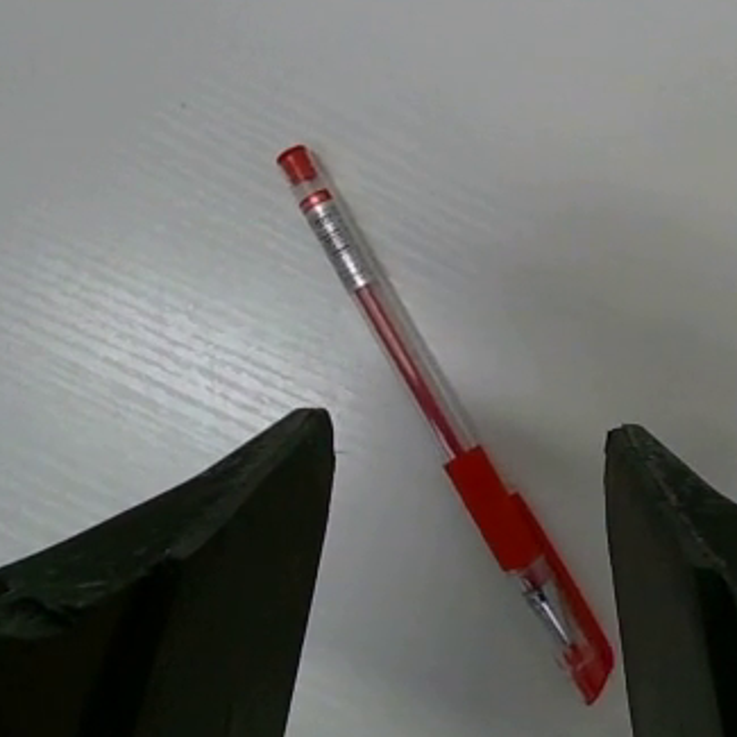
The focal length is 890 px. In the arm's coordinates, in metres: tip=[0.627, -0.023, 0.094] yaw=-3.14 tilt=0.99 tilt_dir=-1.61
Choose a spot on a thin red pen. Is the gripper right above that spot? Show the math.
Thin red pen: pixel (431, 395)
Spot straight below the gripper: (456, 434)
Error right in the image ≈ -0.006 m
Error up in the image ≈ 0.010 m
Image right, in the arm's axes = (cos(yaw), sin(yaw)) = (cos(-3.14), sin(-3.14)) = (-1.000, -0.002)
Image up, in the arm's axes = (-sin(yaw), cos(yaw)) = (0.002, -1.000)
Move = error right * image right + error up * image up = -0.006 * (-1.000, -0.002) + 0.010 * (0.002, -1.000) = (0.006, -0.010) m
Goal = tip + move = (0.627, -0.023) + (0.006, -0.010) = (0.633, -0.033) m
Length of the move = sqrt(0.006^2 + (-0.010)^2) = 0.012 m
Lined up (within 0.02 m)? 0.012 < 0.02, so yes
